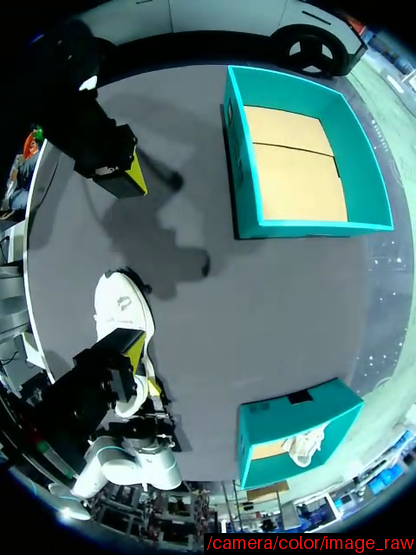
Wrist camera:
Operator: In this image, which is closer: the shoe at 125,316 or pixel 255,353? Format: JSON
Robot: {"value": "shoe at 125,316"}
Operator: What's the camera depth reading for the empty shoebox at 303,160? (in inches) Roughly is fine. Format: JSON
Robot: {"value_in": 13}
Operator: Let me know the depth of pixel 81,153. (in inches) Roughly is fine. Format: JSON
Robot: {"value_in": 2}
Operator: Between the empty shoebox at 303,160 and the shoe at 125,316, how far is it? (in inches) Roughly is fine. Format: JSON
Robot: {"value_in": 20}
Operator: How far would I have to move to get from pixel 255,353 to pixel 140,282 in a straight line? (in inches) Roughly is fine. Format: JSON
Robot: {"value_in": 11}
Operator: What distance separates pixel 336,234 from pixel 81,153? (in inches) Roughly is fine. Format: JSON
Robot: {"value_in": 16}
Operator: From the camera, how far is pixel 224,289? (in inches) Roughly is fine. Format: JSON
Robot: {"value_in": 14}
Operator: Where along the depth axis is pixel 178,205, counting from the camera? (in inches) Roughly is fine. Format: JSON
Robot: {"value_in": 14}
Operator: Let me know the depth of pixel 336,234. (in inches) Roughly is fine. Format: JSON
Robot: {"value_in": 12}
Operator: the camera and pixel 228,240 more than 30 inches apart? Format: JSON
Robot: {"value": false}
